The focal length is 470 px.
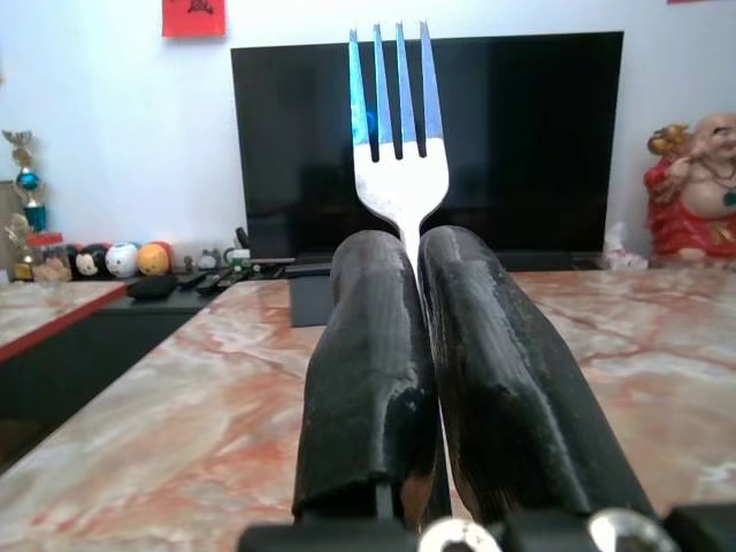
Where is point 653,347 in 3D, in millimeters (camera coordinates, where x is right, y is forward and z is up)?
(319, 505, -90)

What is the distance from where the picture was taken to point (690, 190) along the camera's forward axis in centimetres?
126.2

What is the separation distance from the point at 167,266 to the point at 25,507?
1.302 m

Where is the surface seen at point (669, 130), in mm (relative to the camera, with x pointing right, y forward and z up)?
(856, 1284, 386)

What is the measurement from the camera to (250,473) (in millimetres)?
336

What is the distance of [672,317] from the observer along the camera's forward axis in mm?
588

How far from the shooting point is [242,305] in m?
0.729

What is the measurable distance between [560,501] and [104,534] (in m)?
0.329

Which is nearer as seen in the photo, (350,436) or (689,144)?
(350,436)

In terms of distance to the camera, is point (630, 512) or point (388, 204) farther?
point (388, 204)

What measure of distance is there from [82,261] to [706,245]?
6.234 feet

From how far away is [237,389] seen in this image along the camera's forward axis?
462 millimetres

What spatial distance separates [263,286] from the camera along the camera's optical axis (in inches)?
32.71

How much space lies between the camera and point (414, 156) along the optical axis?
11.2cm

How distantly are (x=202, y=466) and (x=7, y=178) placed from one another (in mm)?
1685

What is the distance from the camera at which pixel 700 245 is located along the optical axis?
1263 mm

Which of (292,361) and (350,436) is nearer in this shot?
(350,436)

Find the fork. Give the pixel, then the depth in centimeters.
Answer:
(401,175), 11.2 centimeters
